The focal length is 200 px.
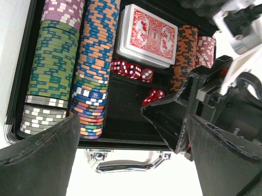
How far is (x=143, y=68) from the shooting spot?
277 millimetres

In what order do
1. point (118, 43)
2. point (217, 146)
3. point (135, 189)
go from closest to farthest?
1. point (217, 146)
2. point (118, 43)
3. point (135, 189)

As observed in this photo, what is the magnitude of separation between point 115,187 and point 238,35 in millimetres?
235

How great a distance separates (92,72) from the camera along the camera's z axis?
212 millimetres

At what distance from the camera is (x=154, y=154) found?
1.002 feet

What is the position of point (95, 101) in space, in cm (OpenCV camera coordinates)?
(-3.8, 0.4, 21.0)

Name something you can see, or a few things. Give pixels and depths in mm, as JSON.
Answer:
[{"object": "red card deck", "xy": [148, 35], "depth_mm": 272}]

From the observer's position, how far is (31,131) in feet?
0.584

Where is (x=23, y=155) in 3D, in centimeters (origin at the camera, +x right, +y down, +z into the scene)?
(-4.2, 2.3, 7.7)

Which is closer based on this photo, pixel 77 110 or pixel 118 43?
pixel 77 110

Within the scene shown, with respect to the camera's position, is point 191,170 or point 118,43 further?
point 191,170

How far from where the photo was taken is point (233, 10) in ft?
0.447

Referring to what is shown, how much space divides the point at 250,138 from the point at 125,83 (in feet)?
0.546

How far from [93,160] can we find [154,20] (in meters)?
0.209

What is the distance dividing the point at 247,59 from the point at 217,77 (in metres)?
0.029

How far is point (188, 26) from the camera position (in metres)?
0.299

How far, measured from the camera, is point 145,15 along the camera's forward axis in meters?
0.270

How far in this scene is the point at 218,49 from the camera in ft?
1.345
